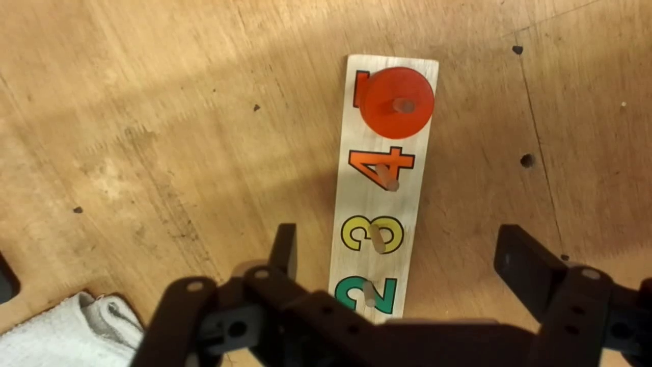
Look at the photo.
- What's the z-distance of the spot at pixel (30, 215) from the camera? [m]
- Approximately 0.258 metres.
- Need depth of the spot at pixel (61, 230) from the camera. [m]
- Approximately 0.261 metres.
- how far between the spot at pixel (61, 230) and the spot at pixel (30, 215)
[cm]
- Approximately 2.2 centimetres.
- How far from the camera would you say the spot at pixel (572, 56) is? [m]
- Approximately 0.225 metres.
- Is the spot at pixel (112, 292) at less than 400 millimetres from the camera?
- Yes.
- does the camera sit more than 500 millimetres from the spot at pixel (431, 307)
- No.
